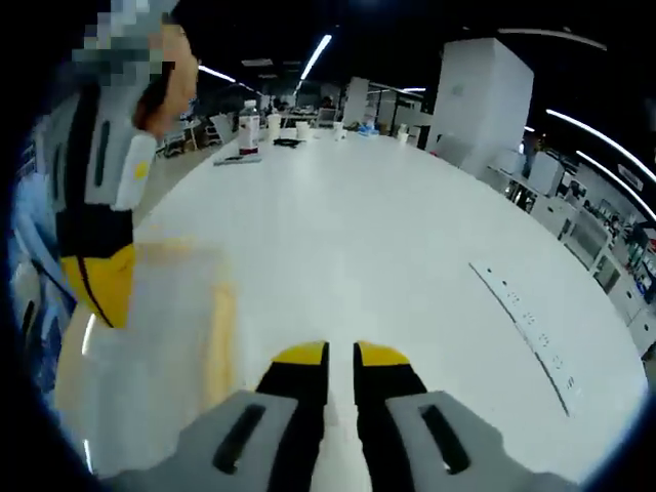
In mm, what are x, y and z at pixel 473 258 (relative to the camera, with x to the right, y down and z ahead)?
(193, 14, 269)

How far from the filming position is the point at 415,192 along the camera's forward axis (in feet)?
1.466

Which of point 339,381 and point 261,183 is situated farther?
point 261,183

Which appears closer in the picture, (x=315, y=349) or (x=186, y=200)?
(x=315, y=349)

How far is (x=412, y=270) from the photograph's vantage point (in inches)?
9.56

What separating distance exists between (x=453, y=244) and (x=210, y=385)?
0.342m

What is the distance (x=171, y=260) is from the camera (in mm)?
218

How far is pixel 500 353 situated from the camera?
0.495ft

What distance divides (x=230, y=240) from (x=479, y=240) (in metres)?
0.385

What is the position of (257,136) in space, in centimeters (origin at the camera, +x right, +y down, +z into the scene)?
(-26.7, -36.6, 59.9)

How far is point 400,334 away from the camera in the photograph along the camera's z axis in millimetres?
174

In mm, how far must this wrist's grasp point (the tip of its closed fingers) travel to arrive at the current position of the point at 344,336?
48

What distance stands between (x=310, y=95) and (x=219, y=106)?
218.9 cm

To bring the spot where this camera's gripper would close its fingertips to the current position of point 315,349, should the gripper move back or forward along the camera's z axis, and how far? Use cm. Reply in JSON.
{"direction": "back", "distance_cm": 2.9}

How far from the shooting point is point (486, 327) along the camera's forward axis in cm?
17.7

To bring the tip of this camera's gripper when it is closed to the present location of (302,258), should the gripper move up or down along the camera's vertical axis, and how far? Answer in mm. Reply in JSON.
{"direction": "up", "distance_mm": 44}

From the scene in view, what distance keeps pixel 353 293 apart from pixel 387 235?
0.122 metres

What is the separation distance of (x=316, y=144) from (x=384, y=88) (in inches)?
195.34

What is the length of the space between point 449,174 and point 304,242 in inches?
23.48

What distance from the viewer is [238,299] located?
0.189 meters

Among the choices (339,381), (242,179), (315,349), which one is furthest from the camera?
(242,179)

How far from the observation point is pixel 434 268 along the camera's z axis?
0.248m

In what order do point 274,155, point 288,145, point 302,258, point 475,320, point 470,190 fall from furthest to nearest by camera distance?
point 288,145 > point 274,155 > point 470,190 > point 302,258 > point 475,320

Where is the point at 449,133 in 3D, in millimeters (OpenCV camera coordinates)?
(882, -924, 1388)

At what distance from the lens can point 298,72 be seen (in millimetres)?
3827

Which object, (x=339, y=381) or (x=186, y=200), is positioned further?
(x=186, y=200)

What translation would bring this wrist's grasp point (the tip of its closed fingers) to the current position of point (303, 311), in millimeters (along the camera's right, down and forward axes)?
(-44, 1, 61)
